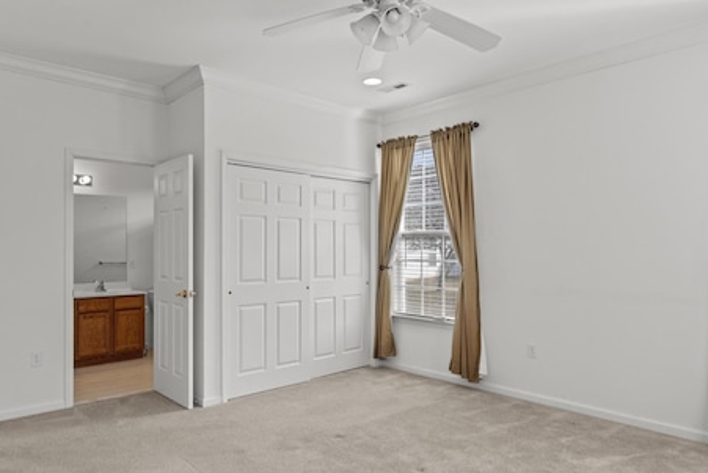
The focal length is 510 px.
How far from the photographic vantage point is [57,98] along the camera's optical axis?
3.98 meters

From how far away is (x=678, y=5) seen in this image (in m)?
3.32

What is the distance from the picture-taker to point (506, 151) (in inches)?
180

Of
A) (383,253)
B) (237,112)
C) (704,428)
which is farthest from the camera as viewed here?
(383,253)

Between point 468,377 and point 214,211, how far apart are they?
2668 millimetres

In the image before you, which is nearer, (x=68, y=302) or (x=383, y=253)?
(x=68, y=302)

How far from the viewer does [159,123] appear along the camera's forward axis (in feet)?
15.0

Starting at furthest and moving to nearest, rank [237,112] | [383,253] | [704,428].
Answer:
[383,253] → [237,112] → [704,428]

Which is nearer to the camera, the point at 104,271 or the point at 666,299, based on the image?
the point at 666,299

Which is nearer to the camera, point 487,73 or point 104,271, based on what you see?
point 487,73

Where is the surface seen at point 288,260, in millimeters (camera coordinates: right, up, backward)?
(-623, -226, -4751)

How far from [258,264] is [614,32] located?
3.19m

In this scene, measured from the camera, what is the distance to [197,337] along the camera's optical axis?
411 cm

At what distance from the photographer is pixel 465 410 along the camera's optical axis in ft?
13.2

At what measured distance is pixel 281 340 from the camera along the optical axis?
4658 millimetres

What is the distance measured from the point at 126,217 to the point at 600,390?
5.48 metres

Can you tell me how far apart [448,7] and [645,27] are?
1.41 meters

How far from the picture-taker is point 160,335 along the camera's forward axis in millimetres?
4437

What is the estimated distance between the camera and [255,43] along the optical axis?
3.66m

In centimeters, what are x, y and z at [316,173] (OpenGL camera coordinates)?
(-38, 60, -500)

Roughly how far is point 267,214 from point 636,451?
3.28m

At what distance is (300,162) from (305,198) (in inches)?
13.5

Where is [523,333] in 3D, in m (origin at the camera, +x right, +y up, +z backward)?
(1.43, -0.83, -4.40)
